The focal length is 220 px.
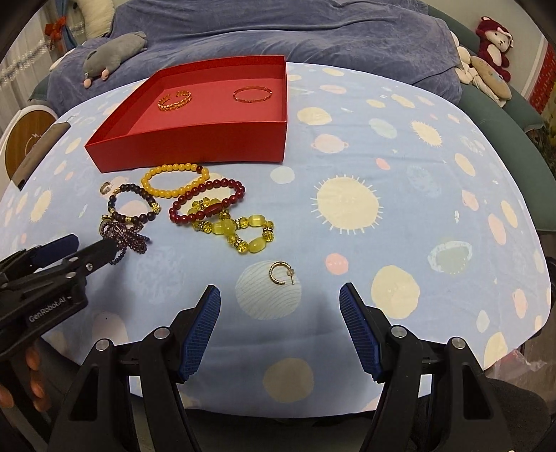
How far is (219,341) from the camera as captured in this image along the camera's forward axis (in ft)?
0.45

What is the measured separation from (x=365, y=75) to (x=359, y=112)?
0.710 ft

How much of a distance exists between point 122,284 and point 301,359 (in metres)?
0.16

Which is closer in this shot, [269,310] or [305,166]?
[269,310]

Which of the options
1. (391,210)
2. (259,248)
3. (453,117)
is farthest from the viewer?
(453,117)

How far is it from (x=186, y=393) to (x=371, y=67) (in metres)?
1.09

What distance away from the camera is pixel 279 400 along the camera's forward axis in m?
0.12

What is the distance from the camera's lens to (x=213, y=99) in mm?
300

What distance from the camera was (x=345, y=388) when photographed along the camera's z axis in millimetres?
120

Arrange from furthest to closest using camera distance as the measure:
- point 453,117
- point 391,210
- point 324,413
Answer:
point 453,117, point 391,210, point 324,413

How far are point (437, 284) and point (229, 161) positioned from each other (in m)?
0.24

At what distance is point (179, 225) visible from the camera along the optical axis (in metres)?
0.19

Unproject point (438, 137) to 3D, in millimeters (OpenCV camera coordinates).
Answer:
(274, -155, 283)

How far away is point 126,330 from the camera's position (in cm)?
13.3

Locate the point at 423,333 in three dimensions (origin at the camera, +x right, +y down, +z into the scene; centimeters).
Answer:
(12.0, 8.7, 13.8)

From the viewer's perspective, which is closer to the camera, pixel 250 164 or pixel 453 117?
pixel 250 164

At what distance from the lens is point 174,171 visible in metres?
0.22

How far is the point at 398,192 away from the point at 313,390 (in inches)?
8.06

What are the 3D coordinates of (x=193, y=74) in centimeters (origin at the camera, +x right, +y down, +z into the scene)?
(-15.8, -28.6, 32.1)

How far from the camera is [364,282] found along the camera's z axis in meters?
0.16

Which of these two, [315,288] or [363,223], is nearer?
[315,288]

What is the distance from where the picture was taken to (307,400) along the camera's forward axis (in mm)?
116

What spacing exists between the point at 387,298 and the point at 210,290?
13.4 cm
